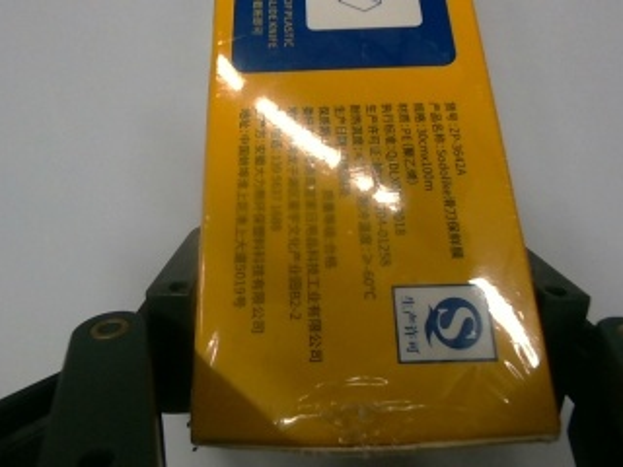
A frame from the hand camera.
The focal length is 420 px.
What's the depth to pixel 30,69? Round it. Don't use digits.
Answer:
Six inches
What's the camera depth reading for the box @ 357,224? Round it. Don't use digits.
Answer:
Three inches
